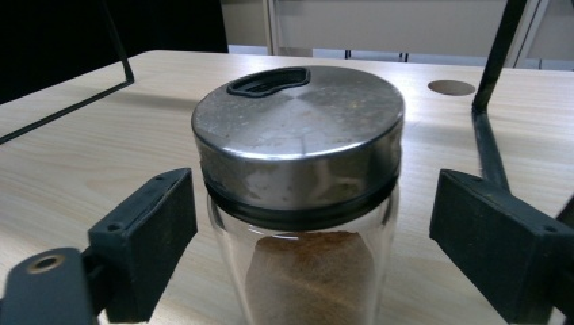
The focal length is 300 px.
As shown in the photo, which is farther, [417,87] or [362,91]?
[417,87]

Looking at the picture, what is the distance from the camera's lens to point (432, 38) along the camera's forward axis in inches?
53.20

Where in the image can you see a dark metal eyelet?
(45,263)

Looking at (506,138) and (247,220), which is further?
(506,138)

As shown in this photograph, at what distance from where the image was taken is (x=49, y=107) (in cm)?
37.8

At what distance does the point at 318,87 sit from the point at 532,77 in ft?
1.277

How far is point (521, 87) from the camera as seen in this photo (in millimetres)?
322

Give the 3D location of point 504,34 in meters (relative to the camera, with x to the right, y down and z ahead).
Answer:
(0.180, -0.106, 0.241)

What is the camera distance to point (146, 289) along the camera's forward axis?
6.9 centimetres

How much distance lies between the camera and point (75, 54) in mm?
921

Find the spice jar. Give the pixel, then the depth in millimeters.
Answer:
[298,197], 61 millimeters

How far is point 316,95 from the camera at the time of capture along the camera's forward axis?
0.254ft

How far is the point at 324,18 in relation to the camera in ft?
4.985

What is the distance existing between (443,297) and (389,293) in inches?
0.99

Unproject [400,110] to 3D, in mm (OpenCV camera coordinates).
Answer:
(26, -12, 69)

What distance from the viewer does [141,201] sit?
0.245 feet

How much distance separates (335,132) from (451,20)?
1544 millimetres

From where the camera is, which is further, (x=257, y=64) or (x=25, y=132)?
(x=257, y=64)

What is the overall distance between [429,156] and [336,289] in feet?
0.611
